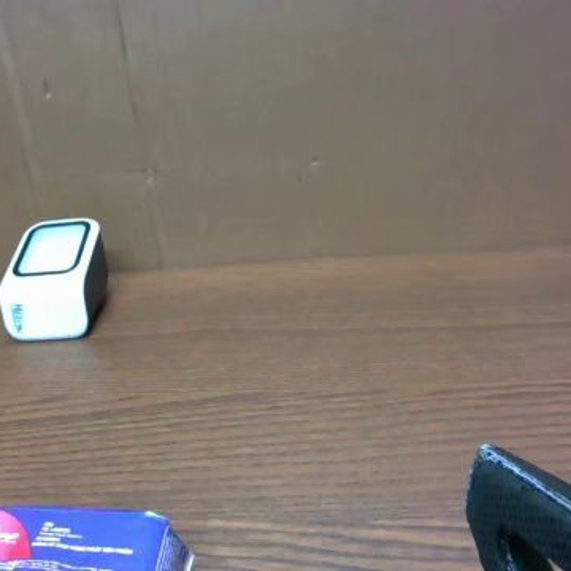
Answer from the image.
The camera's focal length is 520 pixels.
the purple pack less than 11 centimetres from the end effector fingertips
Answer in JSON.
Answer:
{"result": false}
